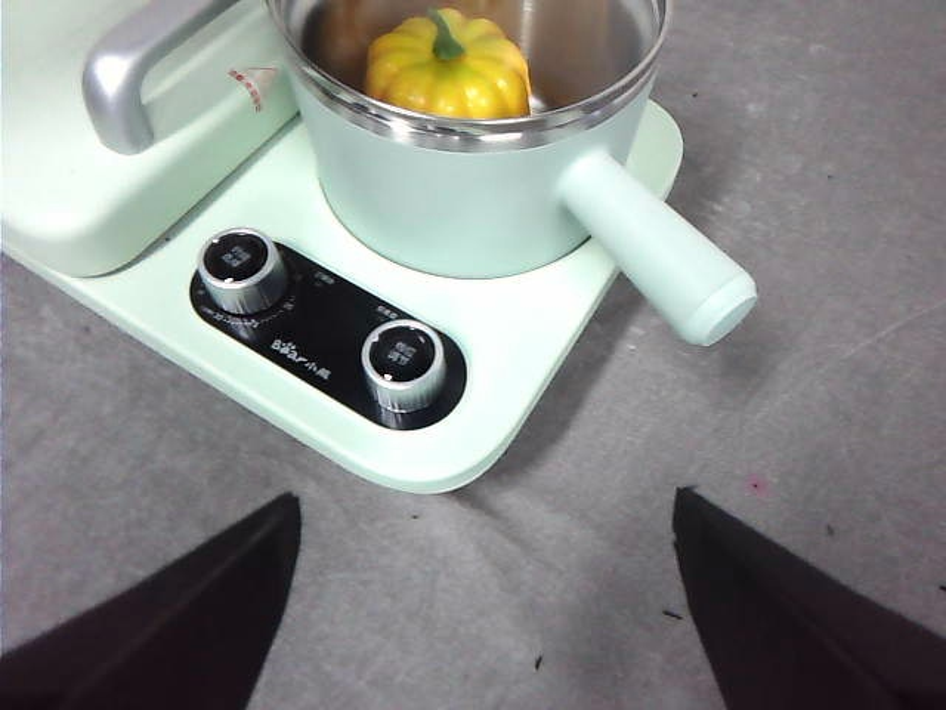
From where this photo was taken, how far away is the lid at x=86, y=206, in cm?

28.2 centimetres

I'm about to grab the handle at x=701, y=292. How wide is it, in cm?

2.8 centimetres

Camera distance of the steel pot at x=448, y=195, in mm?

260 millimetres

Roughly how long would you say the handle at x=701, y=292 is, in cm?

8.6 centimetres

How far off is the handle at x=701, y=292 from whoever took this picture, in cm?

23.0 centimetres

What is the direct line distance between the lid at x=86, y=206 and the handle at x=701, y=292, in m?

0.251 metres

